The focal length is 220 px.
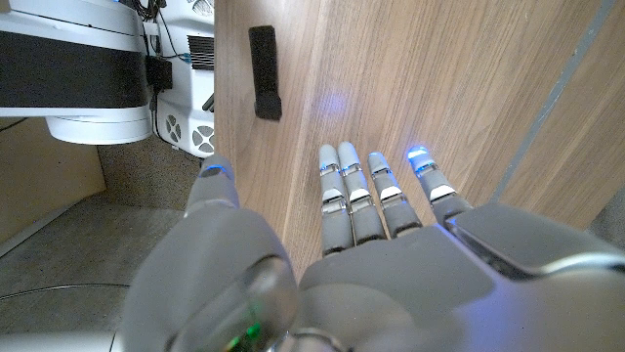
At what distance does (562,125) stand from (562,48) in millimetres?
112

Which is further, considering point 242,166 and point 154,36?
point 154,36

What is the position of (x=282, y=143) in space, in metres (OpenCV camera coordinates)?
(-0.042, -0.054, 0.292)

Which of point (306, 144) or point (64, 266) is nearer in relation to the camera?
point (306, 144)

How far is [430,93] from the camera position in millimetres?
289

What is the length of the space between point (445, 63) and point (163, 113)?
92.7 centimetres

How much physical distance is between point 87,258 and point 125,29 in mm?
986

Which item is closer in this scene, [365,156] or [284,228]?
[365,156]

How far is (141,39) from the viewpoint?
0.436 meters

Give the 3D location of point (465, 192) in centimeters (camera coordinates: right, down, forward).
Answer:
(25.8, 0.8, 36.8)

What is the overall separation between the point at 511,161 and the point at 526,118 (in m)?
0.064

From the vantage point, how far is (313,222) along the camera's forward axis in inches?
13.92

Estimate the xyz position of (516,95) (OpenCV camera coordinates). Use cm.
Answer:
(28.6, -11.9, 30.6)

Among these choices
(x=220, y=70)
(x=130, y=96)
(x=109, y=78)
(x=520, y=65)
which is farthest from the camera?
(x=130, y=96)

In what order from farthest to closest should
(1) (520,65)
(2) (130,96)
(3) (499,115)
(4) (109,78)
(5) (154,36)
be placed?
(5) (154,36)
(2) (130,96)
(4) (109,78)
(3) (499,115)
(1) (520,65)

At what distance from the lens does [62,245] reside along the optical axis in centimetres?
93.6

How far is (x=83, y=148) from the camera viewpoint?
101.6 cm

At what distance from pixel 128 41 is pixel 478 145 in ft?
2.019

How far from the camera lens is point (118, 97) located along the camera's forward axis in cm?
39.3

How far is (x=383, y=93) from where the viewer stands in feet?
0.922

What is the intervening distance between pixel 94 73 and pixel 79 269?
91.7 cm

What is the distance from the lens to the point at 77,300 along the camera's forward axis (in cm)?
80.8

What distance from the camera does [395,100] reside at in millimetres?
287
